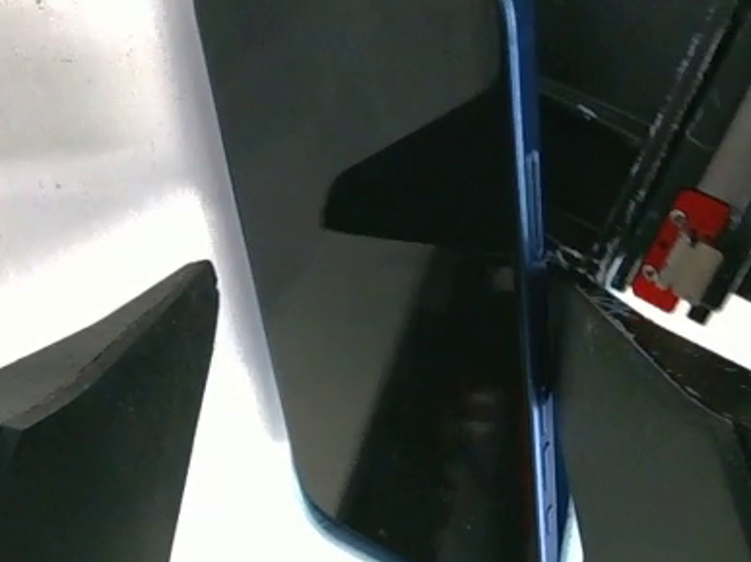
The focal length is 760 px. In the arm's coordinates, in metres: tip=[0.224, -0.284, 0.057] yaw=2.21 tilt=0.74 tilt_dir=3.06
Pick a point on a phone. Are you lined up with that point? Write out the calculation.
Phone: pixel (369, 59)
Going straight down, the gripper lands at: (376, 280)
Offset right in the image ≈ -0.001 m
Offset up in the image ≈ 0.043 m
Image right, in the arm's axes = (cos(yaw), sin(yaw)) = (cos(2.21), sin(2.21)) = (-0.597, 0.803)
Image up, in the arm's axes = (-sin(yaw), cos(yaw)) = (-0.803, -0.597)
Move = offset right * image right + offset up * image up = -0.001 * (-0.597, 0.803) + 0.043 * (-0.803, -0.597) = (-0.034, -0.026) m
New position = tip + move = (0.224, -0.284) + (-0.034, -0.026) = (0.190, -0.310) m
Distance to move = sqrt((-0.034)^2 + (-0.026)^2) = 0.043 m
Lined up (within 0.02 m)? 0.043 >= 0.02, so no
